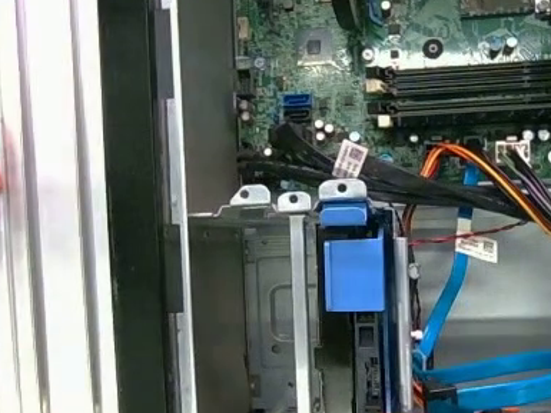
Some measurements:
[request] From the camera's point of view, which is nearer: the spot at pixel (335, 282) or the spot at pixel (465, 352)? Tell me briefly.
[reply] The spot at pixel (335, 282), it seems.
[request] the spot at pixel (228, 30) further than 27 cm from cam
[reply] yes
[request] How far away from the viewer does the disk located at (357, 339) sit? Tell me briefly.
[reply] It's 20.6 cm away.
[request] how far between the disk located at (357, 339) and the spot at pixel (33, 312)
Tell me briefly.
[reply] Best guess: 28.5 cm.
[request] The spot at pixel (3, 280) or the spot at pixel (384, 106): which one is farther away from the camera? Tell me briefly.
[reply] The spot at pixel (3, 280) is further away.
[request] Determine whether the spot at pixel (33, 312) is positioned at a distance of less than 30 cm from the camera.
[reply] no
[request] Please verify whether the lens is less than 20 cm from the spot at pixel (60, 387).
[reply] no
